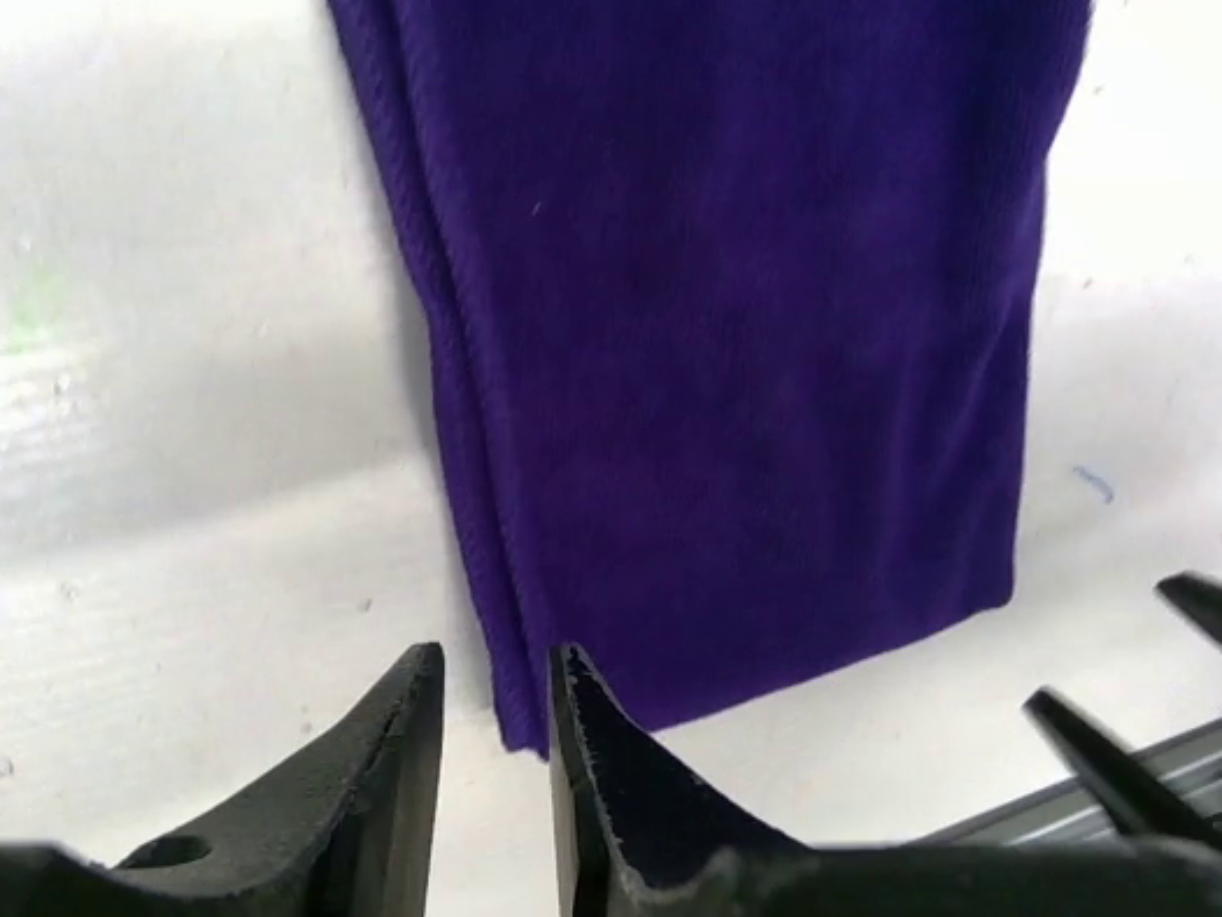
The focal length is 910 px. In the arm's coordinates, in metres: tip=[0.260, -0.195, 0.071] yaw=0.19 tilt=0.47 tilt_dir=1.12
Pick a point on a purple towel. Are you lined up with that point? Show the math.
Purple towel: pixel (715, 187)
Going straight down, the gripper lands at: (425, 492)
Gap right in the image ≈ 0.059 m
Gap up in the image ≈ 0.064 m
Image right, in the arm's axes = (cos(yaw), sin(yaw)) = (cos(0.19), sin(0.19)) = (0.982, 0.189)
Image up, in the arm's axes = (-sin(yaw), cos(yaw)) = (-0.189, 0.982)
Move = gap right × image right + gap up × image up = 0.059 × (0.982, 0.189) + 0.064 × (-0.189, 0.982) = (0.046, 0.074) m
Target = tip + move = (0.260, -0.195) + (0.046, 0.074) = (0.306, -0.121) m
Distance to move = √(0.046² + 0.074²) = 0.087 m
Lined up (within 0.02 m)? 0.087 ≥ 0.02, so no
